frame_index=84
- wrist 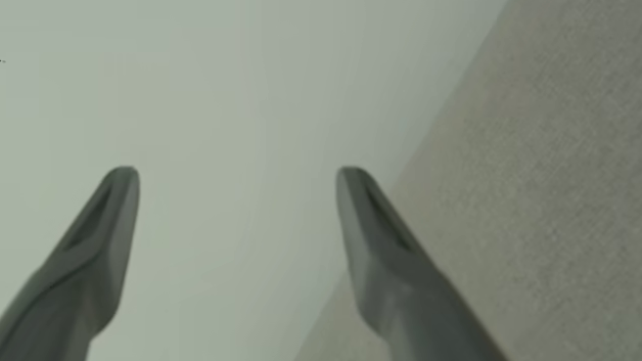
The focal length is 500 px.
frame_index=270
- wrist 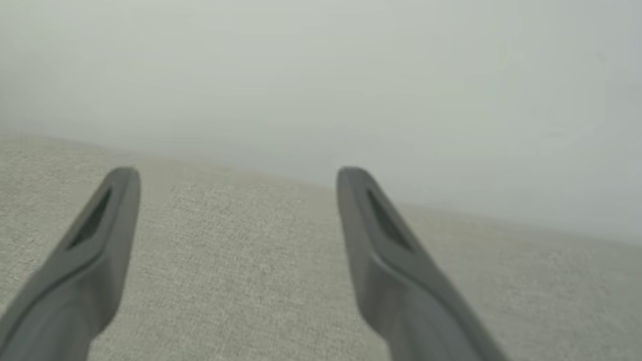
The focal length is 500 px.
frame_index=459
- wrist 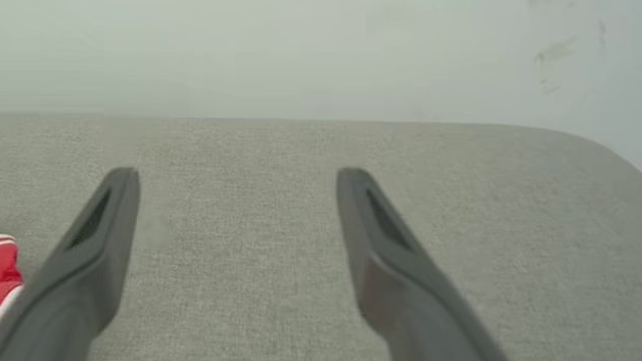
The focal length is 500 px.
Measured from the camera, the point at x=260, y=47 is sixty-two centimetres away.
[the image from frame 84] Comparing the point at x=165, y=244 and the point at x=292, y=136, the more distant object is the point at x=165, y=244.
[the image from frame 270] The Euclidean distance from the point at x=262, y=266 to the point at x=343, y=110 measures twenty-seven centimetres.
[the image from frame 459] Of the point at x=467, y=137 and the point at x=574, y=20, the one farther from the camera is the point at x=574, y=20.
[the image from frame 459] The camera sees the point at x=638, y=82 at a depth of sixty-nine centimetres.
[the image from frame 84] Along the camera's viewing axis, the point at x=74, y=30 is fifty-seven centimetres out.
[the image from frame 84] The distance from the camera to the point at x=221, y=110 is sixty-four centimetres.
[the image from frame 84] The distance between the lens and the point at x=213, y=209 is seventy-four centimetres.
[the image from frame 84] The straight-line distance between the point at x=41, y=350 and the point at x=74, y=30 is sixty-one centimetres.
